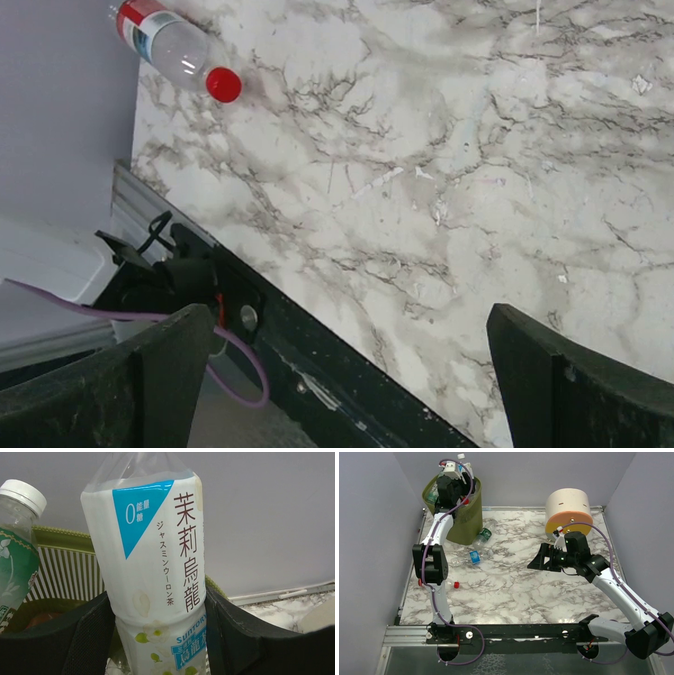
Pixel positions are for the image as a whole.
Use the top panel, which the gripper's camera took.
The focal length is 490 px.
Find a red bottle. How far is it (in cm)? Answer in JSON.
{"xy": [170, 45], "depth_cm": 49.6}
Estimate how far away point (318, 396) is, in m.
0.490
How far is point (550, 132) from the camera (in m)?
0.311
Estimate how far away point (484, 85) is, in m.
0.336
